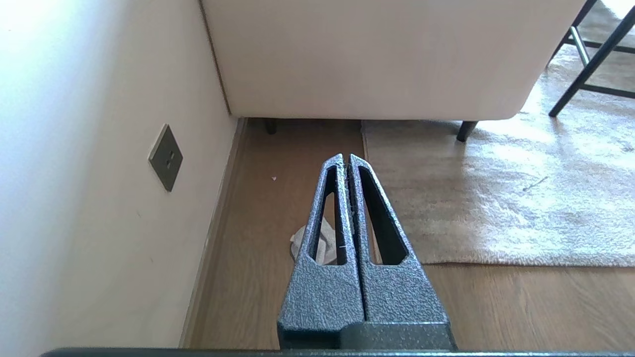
### how far between the spot at pixel (540, 54) and the spot at pixel (545, 115)
(Unit: cm)
about 49.4 centimeters

### The spot at pixel (78, 195) — depth in cm?
about 34.4 centimeters

### Give the depth of the spot at pixel (605, 92) relative to the camera. (Unit: cm)
about 107.1 centimeters

### does the spot at pixel (545, 115) sit closer to the lens than the spot at pixel (540, 54) does
Reply YES or NO.
NO

